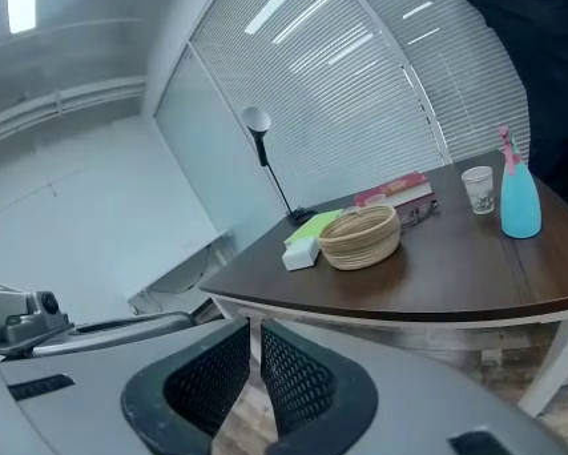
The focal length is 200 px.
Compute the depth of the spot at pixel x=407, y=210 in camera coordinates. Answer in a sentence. The range from the camera to the spot at pixel x=407, y=210 is 0.597 m.
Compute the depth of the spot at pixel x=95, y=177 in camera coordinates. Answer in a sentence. The range from the camera to the spot at pixel x=95, y=177 is 1.502 m.
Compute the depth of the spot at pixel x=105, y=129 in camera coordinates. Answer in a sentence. The range from the camera to the spot at pixel x=105, y=129 is 1.613 m.
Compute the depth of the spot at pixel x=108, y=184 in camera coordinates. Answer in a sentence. The range from the camera to the spot at pixel x=108, y=184 is 1.584 m.
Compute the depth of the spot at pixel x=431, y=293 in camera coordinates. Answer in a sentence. The range from the camera to the spot at pixel x=431, y=293 is 0.298 m.
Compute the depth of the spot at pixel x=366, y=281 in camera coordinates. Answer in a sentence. The range from the camera to the spot at pixel x=366, y=281 is 0.412 m.
